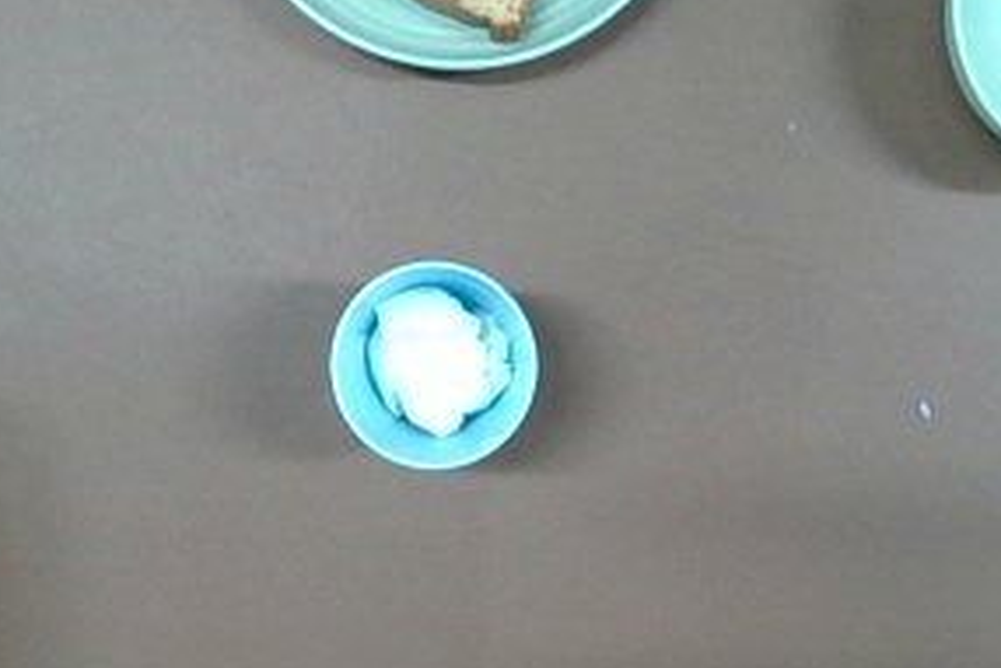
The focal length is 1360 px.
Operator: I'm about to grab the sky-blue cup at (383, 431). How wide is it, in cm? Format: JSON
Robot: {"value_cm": 8.0}
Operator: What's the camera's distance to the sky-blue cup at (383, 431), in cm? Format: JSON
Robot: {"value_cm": 54.5}
